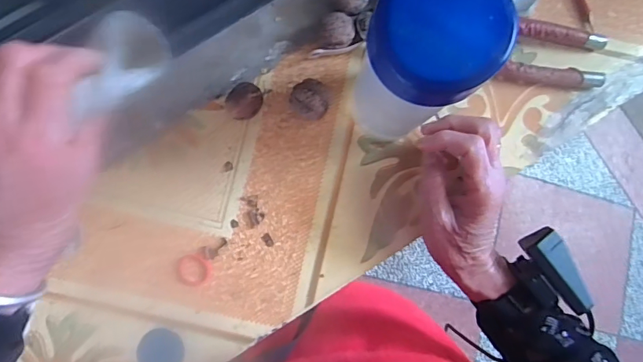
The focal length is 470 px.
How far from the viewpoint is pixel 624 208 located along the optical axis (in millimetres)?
1635

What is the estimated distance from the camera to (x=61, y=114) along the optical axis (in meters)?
0.258

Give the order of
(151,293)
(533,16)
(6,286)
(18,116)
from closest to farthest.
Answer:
(18,116), (6,286), (151,293), (533,16)

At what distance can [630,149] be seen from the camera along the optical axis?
1.662m

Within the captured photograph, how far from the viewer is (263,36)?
0.434 meters

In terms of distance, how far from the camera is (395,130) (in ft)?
1.300

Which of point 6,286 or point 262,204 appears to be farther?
point 262,204

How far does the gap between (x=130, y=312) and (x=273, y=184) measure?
166 mm

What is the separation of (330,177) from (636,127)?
5.510ft

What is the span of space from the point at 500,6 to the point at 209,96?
0.265m

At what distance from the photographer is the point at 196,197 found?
1.359 ft

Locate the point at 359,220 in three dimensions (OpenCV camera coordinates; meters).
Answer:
(0.034, 0.036, 0.428)

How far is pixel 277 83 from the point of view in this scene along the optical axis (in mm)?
432

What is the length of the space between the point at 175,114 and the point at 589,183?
5.348 ft

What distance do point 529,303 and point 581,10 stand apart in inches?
11.22

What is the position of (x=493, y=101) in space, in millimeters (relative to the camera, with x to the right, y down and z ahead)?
(162, -75, 440)

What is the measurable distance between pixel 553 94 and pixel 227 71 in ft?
1.014

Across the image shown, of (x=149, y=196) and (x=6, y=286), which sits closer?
(x=6, y=286)

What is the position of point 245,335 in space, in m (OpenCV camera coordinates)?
(-0.067, 0.135, 0.410)

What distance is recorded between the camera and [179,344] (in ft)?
1.325

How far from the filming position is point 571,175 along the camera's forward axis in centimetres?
162.6

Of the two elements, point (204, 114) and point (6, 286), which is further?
point (204, 114)

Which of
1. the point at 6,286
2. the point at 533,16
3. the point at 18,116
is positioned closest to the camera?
the point at 18,116
